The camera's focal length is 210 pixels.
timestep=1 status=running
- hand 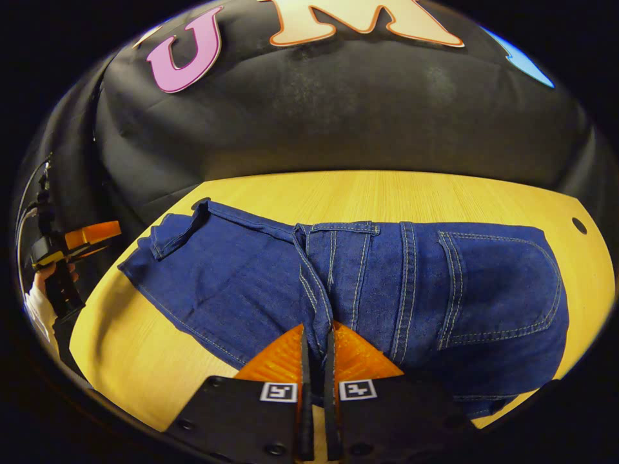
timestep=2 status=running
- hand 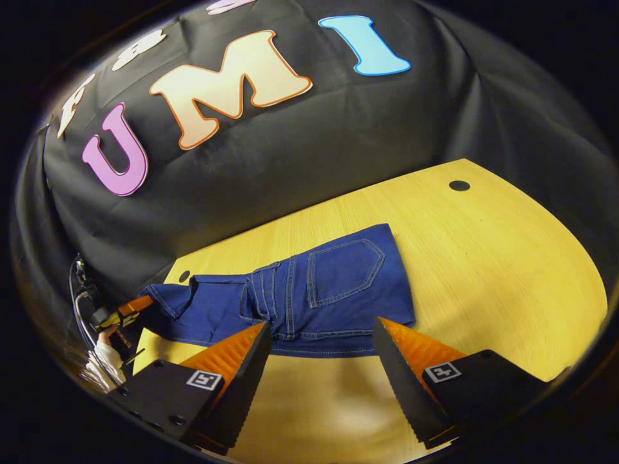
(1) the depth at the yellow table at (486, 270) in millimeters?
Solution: about 241 mm
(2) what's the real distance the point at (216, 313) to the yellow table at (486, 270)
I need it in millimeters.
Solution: about 529 mm
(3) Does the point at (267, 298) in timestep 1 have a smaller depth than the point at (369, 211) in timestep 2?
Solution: yes
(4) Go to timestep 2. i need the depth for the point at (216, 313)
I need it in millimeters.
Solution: about 387 mm
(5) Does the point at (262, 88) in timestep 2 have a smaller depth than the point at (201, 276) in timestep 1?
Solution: no
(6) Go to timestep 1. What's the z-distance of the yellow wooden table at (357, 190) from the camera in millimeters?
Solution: about 368 mm
